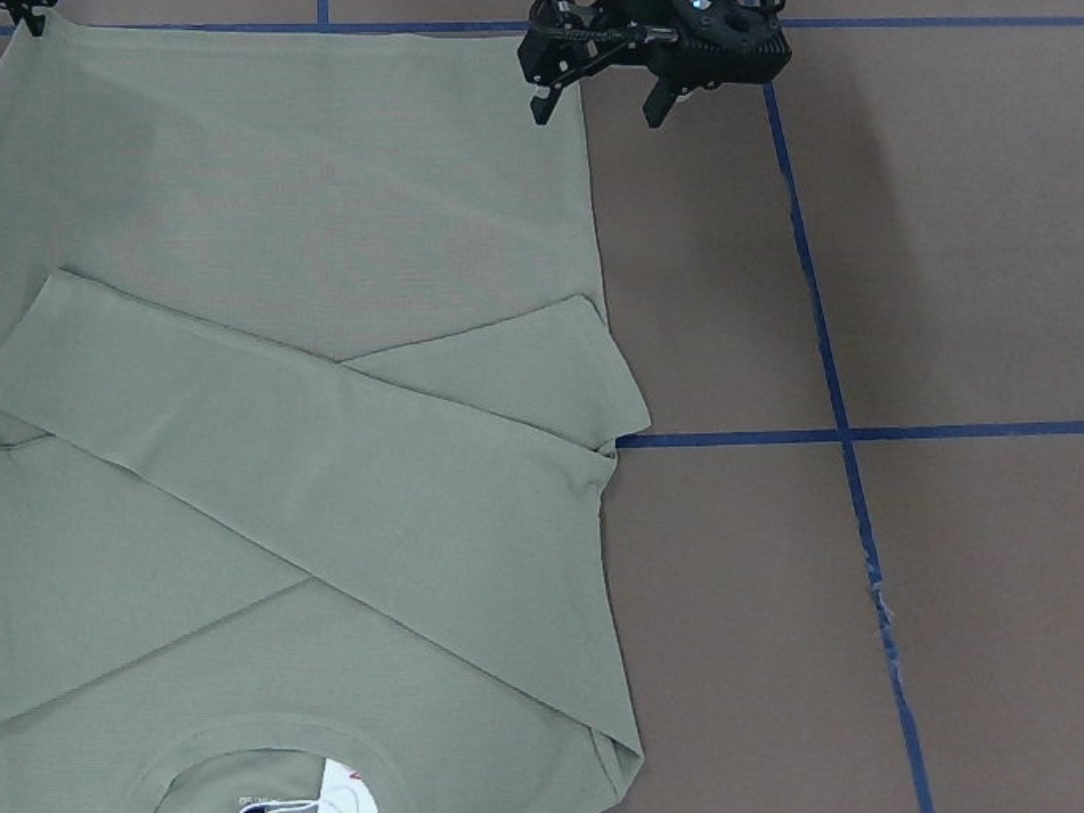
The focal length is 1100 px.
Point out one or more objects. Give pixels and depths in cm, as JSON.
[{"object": "olive green long-sleeve shirt", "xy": [287, 418], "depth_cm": 83.9}, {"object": "white paper hang tag", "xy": [346, 805], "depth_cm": 72.7}]
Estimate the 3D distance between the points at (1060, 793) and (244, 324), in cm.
67.0
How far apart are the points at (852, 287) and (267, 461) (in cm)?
50.3
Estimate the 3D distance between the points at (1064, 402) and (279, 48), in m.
0.716
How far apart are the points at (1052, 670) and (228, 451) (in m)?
0.617
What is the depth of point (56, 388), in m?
0.843
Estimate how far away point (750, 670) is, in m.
0.782
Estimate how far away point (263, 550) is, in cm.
79.4
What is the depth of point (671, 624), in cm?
79.0
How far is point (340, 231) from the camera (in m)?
0.914
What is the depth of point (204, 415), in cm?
83.0
